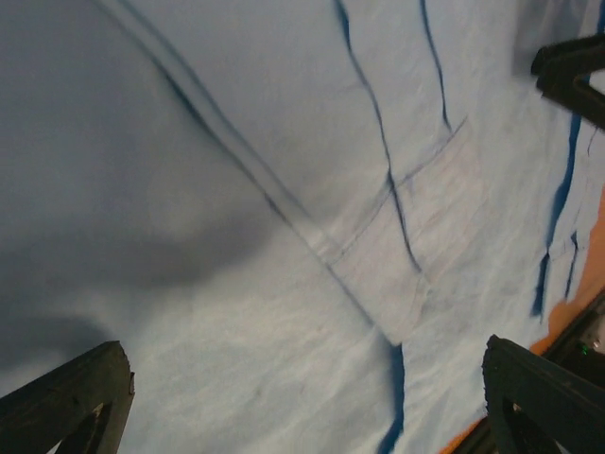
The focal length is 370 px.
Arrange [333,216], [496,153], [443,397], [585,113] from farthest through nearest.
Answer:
[443,397], [496,153], [585,113], [333,216]

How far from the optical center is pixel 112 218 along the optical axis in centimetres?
8.9

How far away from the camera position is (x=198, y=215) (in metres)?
0.103

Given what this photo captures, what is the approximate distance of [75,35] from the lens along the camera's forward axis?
0.077 meters

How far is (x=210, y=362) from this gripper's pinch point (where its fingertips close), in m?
0.036

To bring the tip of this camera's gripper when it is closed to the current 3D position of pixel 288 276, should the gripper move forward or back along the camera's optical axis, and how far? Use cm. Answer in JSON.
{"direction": "forward", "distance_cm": 3.3}

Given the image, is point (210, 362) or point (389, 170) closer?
point (210, 362)

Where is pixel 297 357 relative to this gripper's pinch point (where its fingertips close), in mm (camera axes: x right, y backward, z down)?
(-2, -44, 14)

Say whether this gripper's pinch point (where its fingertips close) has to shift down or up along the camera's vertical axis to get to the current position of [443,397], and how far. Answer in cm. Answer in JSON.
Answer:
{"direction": "down", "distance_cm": 7.4}

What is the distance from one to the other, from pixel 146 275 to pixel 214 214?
0.024 metres

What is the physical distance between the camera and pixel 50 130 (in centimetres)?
7.8

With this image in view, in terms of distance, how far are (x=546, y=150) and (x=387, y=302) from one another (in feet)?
0.588

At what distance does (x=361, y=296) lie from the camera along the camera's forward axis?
0.514 feet

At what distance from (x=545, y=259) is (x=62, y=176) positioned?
34.5cm

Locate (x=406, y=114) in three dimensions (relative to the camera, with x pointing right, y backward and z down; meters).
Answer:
(0.043, -0.149, -0.046)

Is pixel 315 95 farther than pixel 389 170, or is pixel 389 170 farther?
pixel 389 170

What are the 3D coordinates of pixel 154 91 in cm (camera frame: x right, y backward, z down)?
(-3.5, -8.9, -3.3)

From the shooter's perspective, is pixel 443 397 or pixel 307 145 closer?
pixel 307 145

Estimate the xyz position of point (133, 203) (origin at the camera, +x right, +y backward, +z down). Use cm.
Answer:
(-4.1, -9.1, -0.6)

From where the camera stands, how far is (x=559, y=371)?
7.2 cm

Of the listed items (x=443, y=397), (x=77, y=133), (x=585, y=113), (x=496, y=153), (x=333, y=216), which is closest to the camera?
(x=77, y=133)

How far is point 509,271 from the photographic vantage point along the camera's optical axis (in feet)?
0.855

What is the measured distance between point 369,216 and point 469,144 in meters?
0.079

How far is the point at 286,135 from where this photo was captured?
4.53 inches

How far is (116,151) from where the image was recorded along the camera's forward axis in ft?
0.284

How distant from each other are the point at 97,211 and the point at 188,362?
2.07 inches

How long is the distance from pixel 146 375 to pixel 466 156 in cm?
17.2
